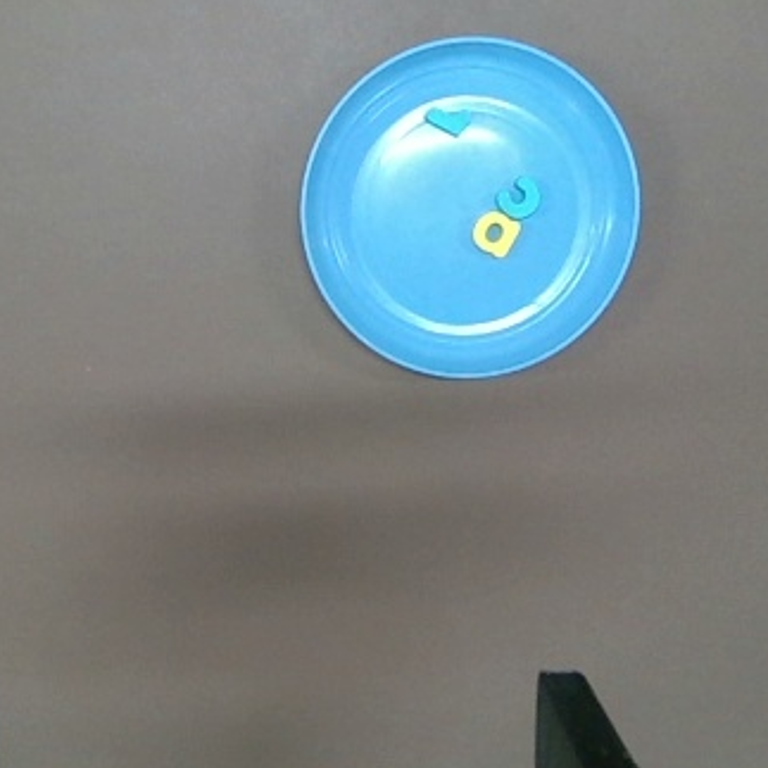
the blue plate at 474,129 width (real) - 19.7 cm
